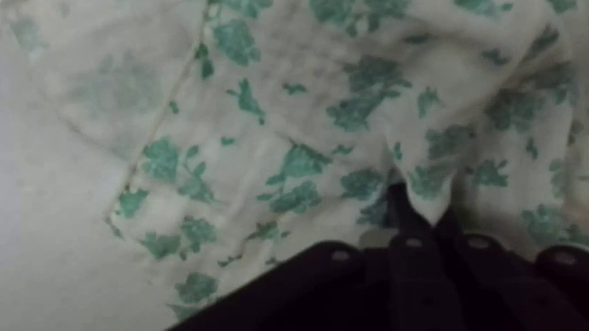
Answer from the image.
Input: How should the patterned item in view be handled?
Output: Grip it gently, without tearing.
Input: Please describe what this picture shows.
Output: A crumpled white cloth with a green floral pattern lies on a pale surface, with the dark fingers of a gripper at the bottom of the view.
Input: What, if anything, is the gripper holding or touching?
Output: The gripper is touching a fold of white fabric with a green floral print.
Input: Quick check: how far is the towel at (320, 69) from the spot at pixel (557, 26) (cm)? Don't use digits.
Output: six centimetres
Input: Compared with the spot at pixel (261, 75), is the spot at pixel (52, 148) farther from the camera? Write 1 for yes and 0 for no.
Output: 1
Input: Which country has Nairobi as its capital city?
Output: Nairobi is the capital city of Kenya.
